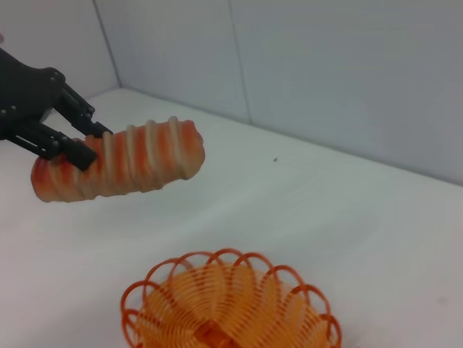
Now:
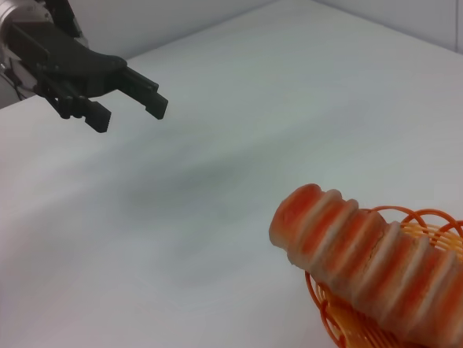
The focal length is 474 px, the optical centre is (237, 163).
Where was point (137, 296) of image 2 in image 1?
out of view
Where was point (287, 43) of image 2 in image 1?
[117, 130]
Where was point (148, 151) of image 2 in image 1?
out of view
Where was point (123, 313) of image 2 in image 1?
out of view
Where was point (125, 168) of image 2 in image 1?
out of view
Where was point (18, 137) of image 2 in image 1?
out of view
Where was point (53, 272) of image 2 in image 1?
out of view
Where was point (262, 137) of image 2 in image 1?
[95, 215]
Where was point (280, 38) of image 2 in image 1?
[110, 126]
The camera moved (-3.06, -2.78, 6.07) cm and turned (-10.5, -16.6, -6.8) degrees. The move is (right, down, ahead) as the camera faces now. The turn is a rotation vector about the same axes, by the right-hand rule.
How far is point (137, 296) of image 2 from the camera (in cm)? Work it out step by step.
In image 1: out of view, so can't triangulate
Depth by eye ≈ 44.4 cm
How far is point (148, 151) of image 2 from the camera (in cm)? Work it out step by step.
In image 1: out of view, so can't triangulate
Depth by eye ≈ 63.5 cm
